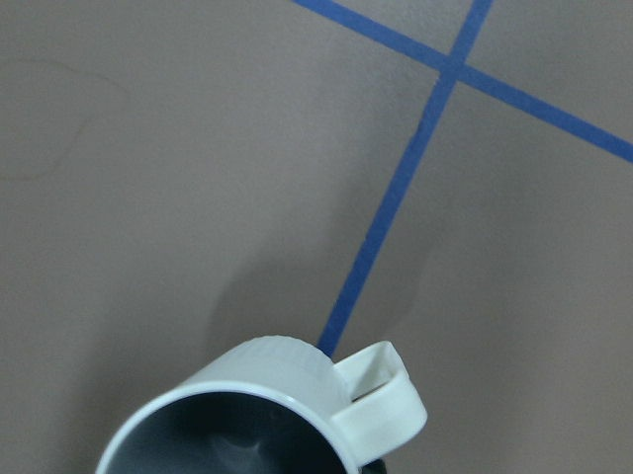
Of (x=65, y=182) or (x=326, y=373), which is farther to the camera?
(x=65, y=182)

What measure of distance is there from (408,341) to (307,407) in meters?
0.118

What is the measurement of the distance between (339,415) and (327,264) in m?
0.110

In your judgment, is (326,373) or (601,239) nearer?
(326,373)

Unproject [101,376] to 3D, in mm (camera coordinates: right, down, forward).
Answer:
(-112, 74, 238)

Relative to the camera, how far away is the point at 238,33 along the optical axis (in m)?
0.252

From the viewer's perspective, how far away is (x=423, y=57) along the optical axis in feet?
0.837

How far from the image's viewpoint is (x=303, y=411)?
139 millimetres

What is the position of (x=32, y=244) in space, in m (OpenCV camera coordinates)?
(-0.150, 0.005, 0.240)

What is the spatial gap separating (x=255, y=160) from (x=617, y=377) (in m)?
0.230

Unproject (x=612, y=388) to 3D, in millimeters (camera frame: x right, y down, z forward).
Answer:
(161, 83, 248)

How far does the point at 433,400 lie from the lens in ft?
0.799

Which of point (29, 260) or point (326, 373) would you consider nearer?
point (326, 373)

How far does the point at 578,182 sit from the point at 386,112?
11.4 centimetres

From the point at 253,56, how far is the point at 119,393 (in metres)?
0.194

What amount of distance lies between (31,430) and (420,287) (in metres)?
0.216

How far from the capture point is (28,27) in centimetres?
24.7

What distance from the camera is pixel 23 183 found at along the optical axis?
0.795ft

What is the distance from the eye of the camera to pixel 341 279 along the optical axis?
0.806ft

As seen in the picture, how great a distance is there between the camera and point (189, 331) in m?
0.241

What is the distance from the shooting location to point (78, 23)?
0.815 feet
